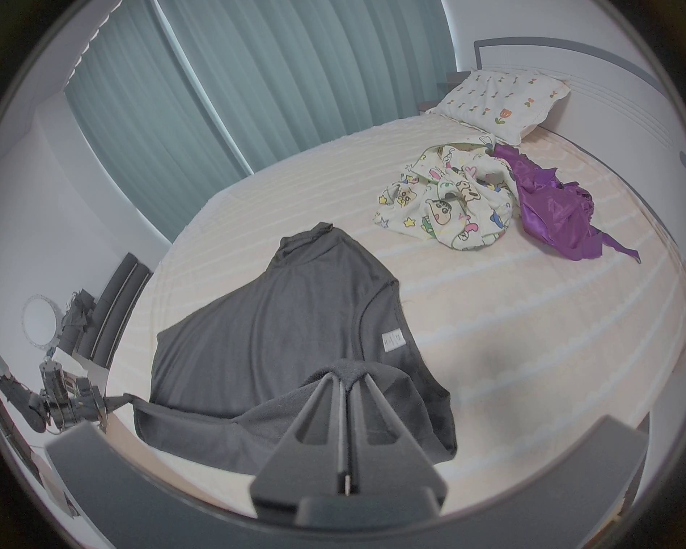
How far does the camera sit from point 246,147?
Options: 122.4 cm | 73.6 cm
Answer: 122.4 cm
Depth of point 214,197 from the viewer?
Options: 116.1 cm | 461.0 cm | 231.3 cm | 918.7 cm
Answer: 116.1 cm
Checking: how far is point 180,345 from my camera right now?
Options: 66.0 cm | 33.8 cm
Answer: 33.8 cm
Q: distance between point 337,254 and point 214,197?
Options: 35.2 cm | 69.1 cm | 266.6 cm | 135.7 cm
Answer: 135.7 cm
